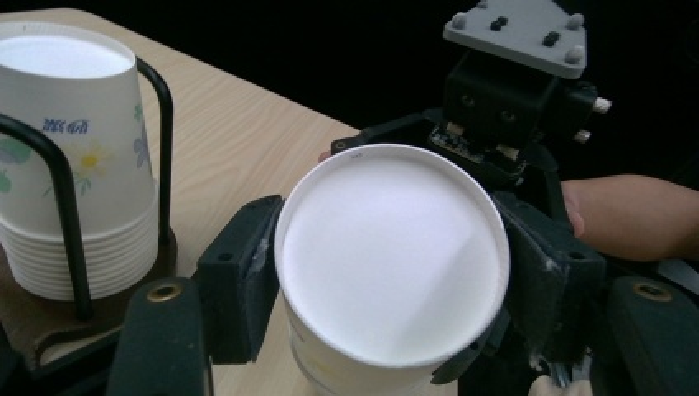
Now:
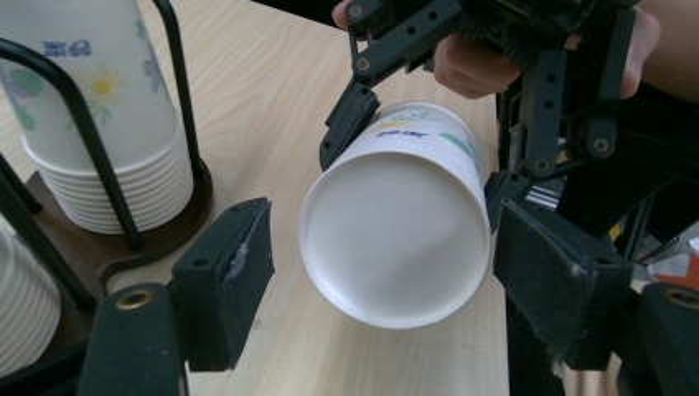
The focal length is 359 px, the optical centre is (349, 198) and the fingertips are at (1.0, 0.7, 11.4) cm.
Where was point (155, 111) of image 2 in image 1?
[135, 183]
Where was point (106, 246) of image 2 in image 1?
[51, 314]
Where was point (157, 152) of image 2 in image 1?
[129, 222]
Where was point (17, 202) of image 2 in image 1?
out of view
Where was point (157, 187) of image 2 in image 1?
[121, 255]
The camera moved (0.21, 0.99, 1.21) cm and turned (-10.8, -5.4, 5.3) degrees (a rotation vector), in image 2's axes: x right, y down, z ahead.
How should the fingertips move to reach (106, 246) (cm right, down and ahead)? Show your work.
Match in image 1: (51, 314)
Lens distortion: small
Corrected for the turn = (51, 314) rotated by (10.8, 5.4, -5.3) degrees = (123, 260)
Parallax in x = 123 - 106 = 17 px
Pixels from centre = 123 - 349 = -226 px
Depth = (focal length × move right - pixels from centre × move ahead) / parallax = (359 × 0.21 - (-226) × 1.21) / 17 = (75.39 - (-273.46)) / 17 = 348.85 / 17 = 20.5 cm
Right of the camera ≈ -14.1 cm
Down from the camera ≈ 2.8 cm
From the fingertips = (right, down, depth) - fingertips = (-14.1, 2.8, 20.5) - (1.0, 0.7, 11.4) = (-15.1, 2.1, 9.1) cm
Between the fingers? no
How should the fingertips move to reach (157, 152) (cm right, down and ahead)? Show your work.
Match in image 1: (129, 222)
Lens distortion: small
Corrected for the turn = (129, 222) rotated by (10.8, 5.4, -5.3) degrees = (173, 172)
Parallax in y = 172 - 152 = 20 px
Pixels from centre = 172 - 198 = -26 px
Depth = (focal length × move down - pixels from centre × move ahead) / parallax = (359 × 0.99 - (-26) × 1.21) / 20 = (355.41 - (-31.46)) / 20 = 386.87 / 20 = 19.3 cm
Right of the camera = (x - centre x) × depth / focal length = (157 - 349) × 19.3 / 359 = -10.3 cm
Down from the camera = (y - centre y) × depth / focal length = (152 - 198) × 19.3 / 359 = -2.5 cm
From the fingertips = (right, down, depth) - fingertips = (-10.3, -2.5, 19.3) - (1.0, 0.7, 11.4) = (-11.3, -3.2, 7.9) cm
Between the fingers? no
